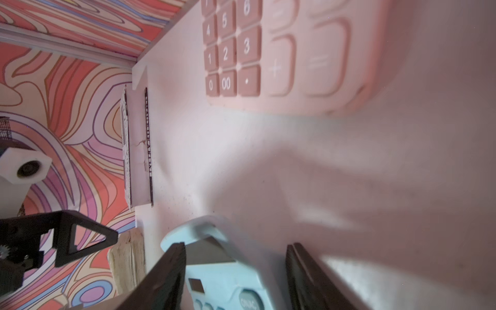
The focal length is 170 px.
how much sideways and how much vertical for the gripper to target the pink calculator
Answer in metres.
=> 0.023 right, 0.090 up
How far is the pink calculator in front of your fingers, counting only the direction they point (metres)?
=> 0.027
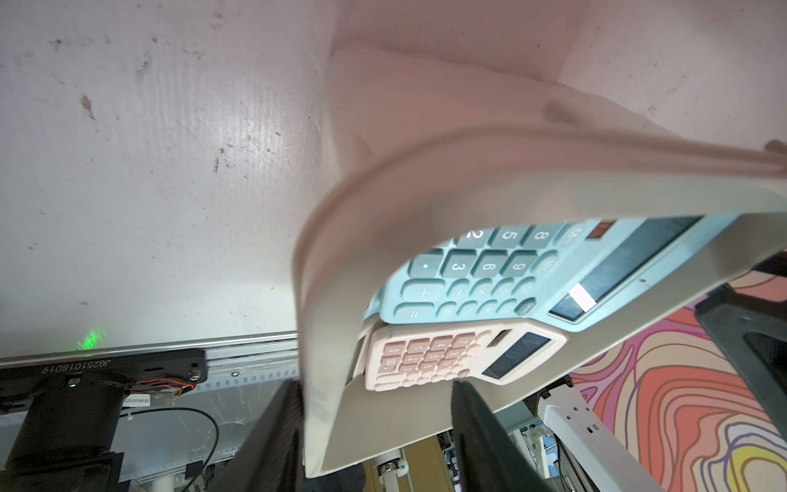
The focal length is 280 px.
how much sideways and how much vertical for the gripper to target the blue calculator
Answer in metres.
=> 0.094 right, 0.001 up
How far is the blue calculator in front of your fingers, counting only the direction they point (metres)?
=> 0.071
